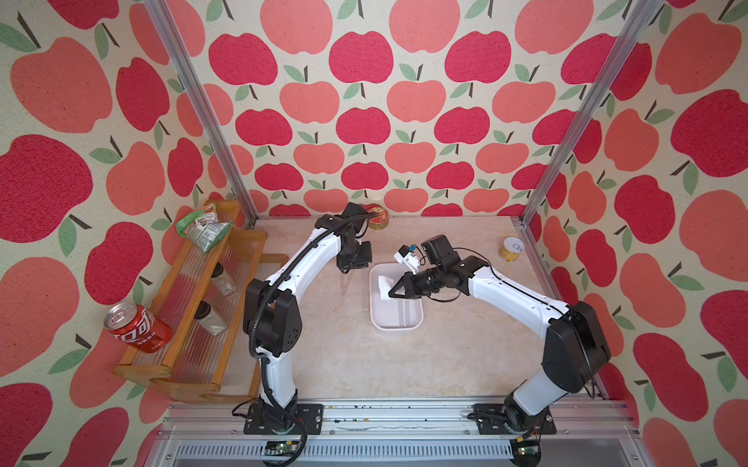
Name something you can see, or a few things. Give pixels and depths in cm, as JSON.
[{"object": "red cola can", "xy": [135, 324], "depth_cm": 51.6}, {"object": "wooden shelf rack", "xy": [192, 302], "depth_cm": 65.6}, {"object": "aluminium base rail", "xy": [379, 434], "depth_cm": 74.3}, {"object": "yellow white can", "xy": [512, 248], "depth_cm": 105.7}, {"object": "green snack bag", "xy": [202, 227], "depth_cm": 74.3}]
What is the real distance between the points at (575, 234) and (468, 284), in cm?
60.1
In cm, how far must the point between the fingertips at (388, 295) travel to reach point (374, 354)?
20.6
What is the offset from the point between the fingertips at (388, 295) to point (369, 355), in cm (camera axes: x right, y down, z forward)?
-5.7, 19.4, 6.0
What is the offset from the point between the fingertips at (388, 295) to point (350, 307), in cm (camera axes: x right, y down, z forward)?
-12.1, 6.8, 16.0
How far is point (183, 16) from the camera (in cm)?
72.8
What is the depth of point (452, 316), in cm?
94.5
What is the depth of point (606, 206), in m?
0.828
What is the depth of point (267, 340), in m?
0.510
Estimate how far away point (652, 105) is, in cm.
69.7
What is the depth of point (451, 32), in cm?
78.4
